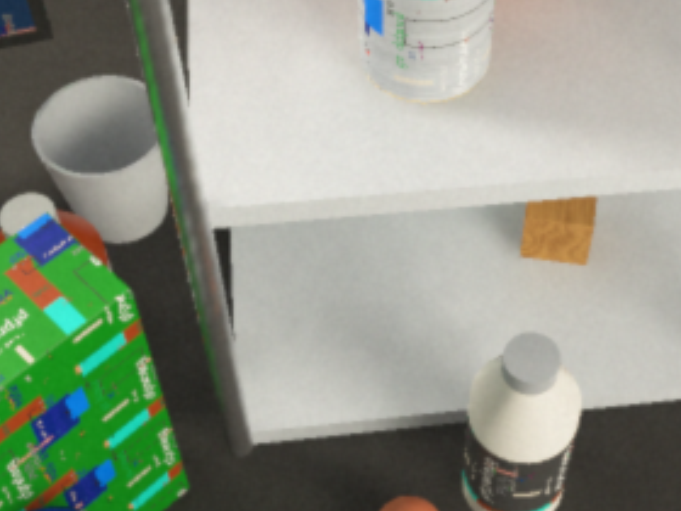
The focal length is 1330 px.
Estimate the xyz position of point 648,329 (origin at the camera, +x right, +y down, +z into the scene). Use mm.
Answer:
(196, 48, 837)

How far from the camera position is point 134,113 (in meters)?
0.894

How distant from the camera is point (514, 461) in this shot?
71.0 cm

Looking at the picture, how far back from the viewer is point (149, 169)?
85.0cm

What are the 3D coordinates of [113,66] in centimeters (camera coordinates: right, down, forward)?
(-16.8, -14.0, 100.1)

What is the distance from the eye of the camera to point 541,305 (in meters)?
0.850

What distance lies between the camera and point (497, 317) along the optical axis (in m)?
0.847

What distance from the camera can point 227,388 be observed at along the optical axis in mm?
747

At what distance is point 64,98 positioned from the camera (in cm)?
87.6

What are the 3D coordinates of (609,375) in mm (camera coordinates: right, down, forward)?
(167, 75, 819)

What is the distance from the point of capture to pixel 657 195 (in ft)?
2.942

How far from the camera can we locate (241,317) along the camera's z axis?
2.803ft
